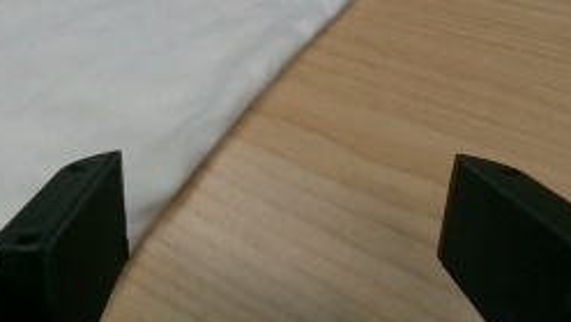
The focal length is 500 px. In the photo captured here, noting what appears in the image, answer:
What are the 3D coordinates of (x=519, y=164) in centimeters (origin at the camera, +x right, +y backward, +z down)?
(6.7, -15.2, 0.1)

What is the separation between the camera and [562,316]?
72mm

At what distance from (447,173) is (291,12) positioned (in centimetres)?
8.6

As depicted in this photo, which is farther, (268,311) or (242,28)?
(242,28)

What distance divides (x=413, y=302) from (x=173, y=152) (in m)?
0.08

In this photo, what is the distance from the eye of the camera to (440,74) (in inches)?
6.85

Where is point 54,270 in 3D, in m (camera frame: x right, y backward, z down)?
(-0.031, -0.064, 0.015)

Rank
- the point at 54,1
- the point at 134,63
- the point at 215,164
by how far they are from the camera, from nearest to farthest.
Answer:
the point at 215,164 → the point at 134,63 → the point at 54,1

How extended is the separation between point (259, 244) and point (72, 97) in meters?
0.09

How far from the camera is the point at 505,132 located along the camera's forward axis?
159 millimetres

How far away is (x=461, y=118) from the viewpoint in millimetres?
162

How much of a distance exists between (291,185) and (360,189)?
0.064ft

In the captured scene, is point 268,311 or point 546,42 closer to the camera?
point 268,311

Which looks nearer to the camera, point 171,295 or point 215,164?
point 171,295

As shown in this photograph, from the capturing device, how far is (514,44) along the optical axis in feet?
0.60

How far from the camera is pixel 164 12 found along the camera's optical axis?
0.19 m

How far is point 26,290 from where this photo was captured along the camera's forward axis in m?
0.06

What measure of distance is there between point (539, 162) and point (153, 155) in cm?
11.4

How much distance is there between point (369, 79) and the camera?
0.17m

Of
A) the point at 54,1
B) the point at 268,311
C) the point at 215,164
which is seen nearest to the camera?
the point at 268,311

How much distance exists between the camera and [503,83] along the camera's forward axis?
0.17 m

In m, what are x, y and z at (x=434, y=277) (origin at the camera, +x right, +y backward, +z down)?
(0.037, -0.130, 0.029)
